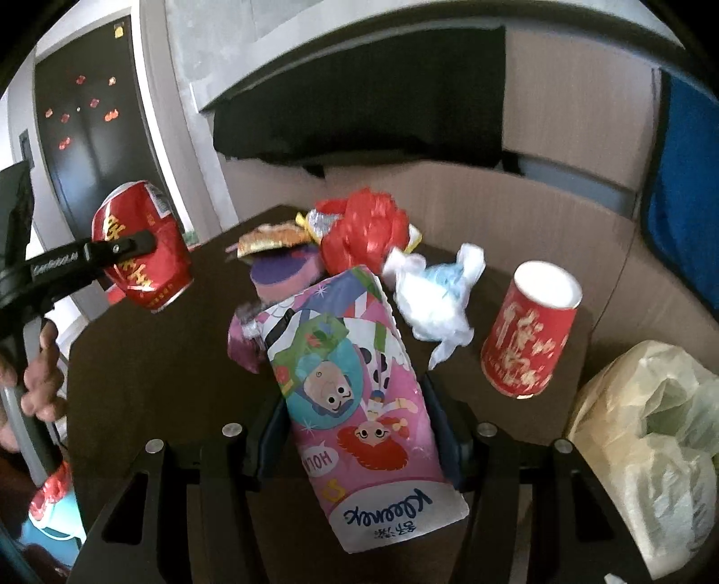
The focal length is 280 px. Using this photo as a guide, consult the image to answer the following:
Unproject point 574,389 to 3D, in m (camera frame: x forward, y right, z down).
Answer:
(0.169, 0.179, 0.071)

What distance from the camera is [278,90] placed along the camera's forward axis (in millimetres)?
329

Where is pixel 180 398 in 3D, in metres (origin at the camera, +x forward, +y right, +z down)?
(0.211, -0.167, 0.088)

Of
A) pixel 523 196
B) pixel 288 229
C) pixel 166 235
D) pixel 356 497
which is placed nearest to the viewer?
pixel 356 497

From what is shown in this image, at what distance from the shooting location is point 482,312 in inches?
9.85

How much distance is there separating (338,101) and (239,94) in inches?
12.67

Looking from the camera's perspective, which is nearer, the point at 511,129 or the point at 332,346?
the point at 332,346

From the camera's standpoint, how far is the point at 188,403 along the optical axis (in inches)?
8.11

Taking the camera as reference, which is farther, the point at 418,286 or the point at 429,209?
the point at 429,209

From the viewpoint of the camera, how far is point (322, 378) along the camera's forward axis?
0.309 ft

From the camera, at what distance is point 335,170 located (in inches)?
15.73

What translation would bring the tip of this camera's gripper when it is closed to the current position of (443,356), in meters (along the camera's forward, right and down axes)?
(0.080, 0.067, 0.005)

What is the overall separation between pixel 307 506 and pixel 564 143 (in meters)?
0.350

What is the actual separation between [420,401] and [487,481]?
41 millimetres

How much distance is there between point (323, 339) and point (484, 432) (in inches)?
2.51

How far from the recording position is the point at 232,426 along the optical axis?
77 mm

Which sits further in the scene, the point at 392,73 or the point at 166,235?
the point at 392,73

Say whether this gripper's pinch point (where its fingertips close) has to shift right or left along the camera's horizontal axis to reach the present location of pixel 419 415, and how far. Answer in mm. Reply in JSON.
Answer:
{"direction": "right", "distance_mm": 20}

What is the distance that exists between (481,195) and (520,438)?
0.789ft

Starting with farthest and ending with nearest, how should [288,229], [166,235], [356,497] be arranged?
[288,229], [166,235], [356,497]

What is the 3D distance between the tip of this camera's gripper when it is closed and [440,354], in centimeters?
10.2

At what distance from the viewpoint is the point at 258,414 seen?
0.085m

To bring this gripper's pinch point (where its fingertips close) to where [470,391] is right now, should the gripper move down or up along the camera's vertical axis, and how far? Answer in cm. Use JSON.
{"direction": "down", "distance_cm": 3.0}

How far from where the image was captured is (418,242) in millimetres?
348

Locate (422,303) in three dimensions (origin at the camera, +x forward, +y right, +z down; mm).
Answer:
(221, 52, 0)

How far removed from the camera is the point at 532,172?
21.7 centimetres

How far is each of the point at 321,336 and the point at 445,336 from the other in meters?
0.141
